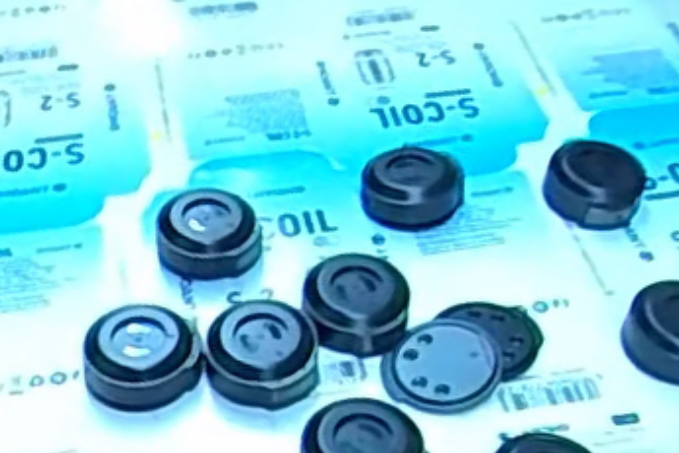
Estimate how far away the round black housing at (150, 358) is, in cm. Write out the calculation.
Endpoints: (83, 358), (201, 358)
True size ≈ 3.1 cm
Apparent size = 201 - 83 = 118 px
Focal length ≈ 1100 px
Distance = focal length · true size / apparent size = 1100 · 3.1 / 118 = 28.9 cm
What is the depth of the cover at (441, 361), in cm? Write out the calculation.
Endpoints: (380, 366), (502, 366)
True size ≈ 3.2 cm
Apparent size = 502 - 380 = 122 px
Distance = focal length · true size / apparent size = 1100 · 3.2 / 122 = 28.9 cm
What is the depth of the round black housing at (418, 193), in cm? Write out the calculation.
Endpoints: (360, 188), (464, 188)
True size ≈ 3.2 cm
Apparent size = 464 - 360 = 104 px
Distance = focal length · true size / apparent size = 1100 · 3.2 / 104 = 33.8 cm
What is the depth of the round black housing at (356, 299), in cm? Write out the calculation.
Endpoints: (302, 303), (409, 303)
True size ≈ 3.0 cm
Apparent size = 409 - 302 = 107 px
Distance = focal length · true size / apparent size = 1100 · 3.0 / 107 = 30.8 cm
